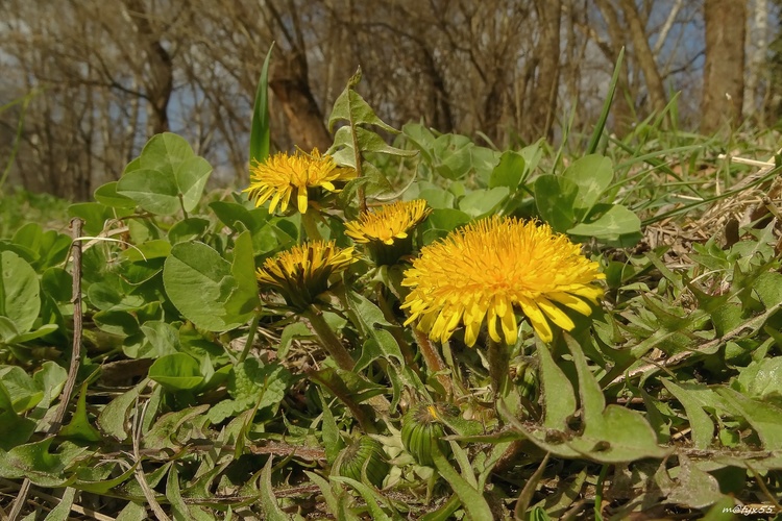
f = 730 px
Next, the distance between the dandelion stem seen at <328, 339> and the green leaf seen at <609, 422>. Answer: around 7.7cm
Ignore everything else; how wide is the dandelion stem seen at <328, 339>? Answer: around 0.5cm
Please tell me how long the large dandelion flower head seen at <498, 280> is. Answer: around 4.1cm
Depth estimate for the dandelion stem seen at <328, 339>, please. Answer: around 18.6cm
